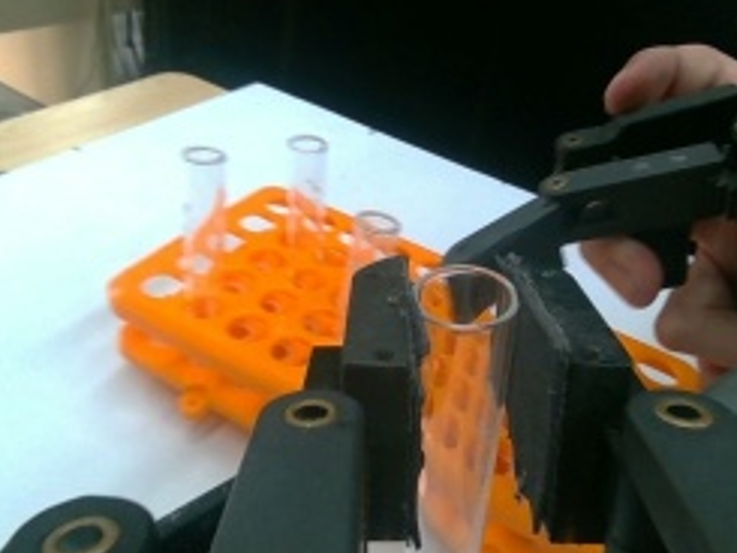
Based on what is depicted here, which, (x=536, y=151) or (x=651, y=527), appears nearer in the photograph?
(x=651, y=527)

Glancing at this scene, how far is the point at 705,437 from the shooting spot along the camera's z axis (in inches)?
2.61

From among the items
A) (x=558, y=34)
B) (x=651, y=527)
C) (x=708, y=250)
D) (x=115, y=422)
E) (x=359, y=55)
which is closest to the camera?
(x=651, y=527)

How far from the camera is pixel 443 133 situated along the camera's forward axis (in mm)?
1211

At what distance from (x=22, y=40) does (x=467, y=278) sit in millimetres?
2188

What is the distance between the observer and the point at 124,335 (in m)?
0.29

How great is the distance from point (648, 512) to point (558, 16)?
1057 millimetres

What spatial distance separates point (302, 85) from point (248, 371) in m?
1.22

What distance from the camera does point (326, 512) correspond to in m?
0.06

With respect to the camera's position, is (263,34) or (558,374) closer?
(558,374)

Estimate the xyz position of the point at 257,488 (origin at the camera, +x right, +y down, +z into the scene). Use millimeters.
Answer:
(-10, 20, 61)

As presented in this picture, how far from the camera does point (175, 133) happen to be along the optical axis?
0.50 m

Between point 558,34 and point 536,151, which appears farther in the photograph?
point 536,151

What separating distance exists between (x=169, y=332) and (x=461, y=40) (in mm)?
977

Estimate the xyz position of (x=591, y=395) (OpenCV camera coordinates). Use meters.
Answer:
(0.027, 0.014, 0.078)

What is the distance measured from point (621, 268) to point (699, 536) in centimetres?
14.8

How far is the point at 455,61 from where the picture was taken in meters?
1.14

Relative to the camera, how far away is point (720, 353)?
199 mm

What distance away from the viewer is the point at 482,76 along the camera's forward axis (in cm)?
111.8

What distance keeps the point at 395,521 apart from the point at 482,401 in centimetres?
2.1

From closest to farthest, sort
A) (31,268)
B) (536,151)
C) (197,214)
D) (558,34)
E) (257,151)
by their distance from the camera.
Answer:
(197,214) < (31,268) < (257,151) < (558,34) < (536,151)

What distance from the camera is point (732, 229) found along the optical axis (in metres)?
0.20

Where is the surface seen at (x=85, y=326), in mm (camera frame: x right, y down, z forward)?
(-139, 25, 326)
